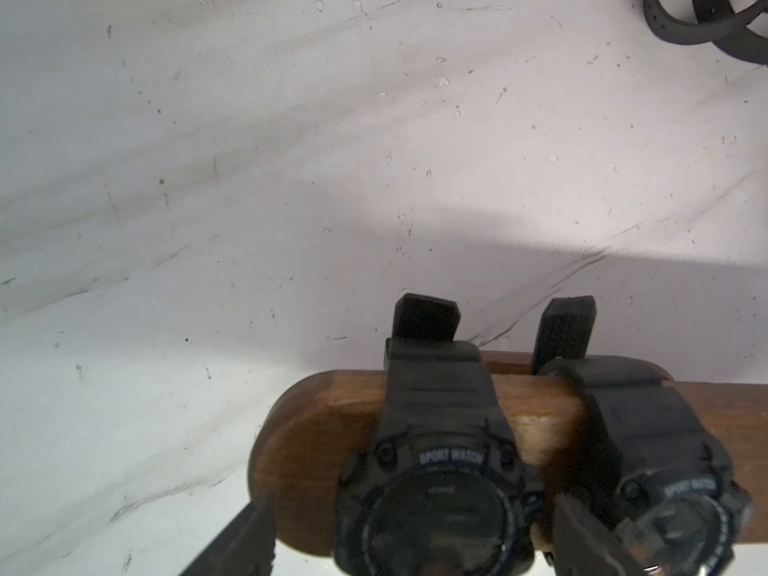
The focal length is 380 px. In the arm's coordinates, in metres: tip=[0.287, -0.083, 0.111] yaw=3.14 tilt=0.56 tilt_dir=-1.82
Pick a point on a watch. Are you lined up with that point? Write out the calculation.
Watch: at (437, 525)
Where the gripper would land: (419, 518)
Offset right in the image ≈ 0.003 m
Offset up in the image ≈ 0.002 m
Image right, in the arm's axes = (cos(yaw), sin(yaw)) = (cos(3.14), sin(3.14)) = (-1.000, 0.002)
Image up, in the arm's axes = (-sin(yaw), cos(yaw)) = (-0.002, -1.000)
Move = offset right * image right + offset up * image up = 0.003 * (-1.000, 0.002) + 0.002 * (-0.002, -1.000) = (-0.003, -0.002) m
New position = tip + move = (0.287, -0.083) + (-0.003, -0.002) = (0.284, -0.085) m
Length of the move = sqrt((-0.003)^2 + (-0.002)^2) = 0.004 m
Lined up (within 0.02 m)? 0.004 < 0.02, so yes
